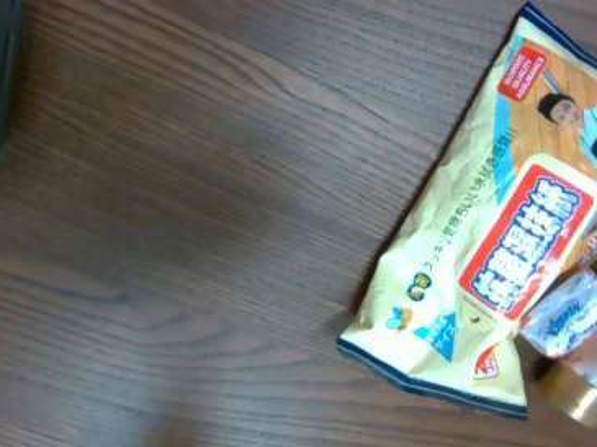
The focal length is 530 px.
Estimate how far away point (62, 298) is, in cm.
33.3
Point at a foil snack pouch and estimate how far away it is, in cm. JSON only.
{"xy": [565, 156], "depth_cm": 32.1}
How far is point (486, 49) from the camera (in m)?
0.312
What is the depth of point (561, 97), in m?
0.317
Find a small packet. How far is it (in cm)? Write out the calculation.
Position in the image: (565, 318)
Edge pixels: (548, 294), (589, 335)
Apparent size = √((589 − 548)² + (335 − 294)²) = 58 px
Physical size ≈ 3.7 cm
Distance = focal length × physical size / apparent size = 530 × 3.7 / 58 = 33.8 cm
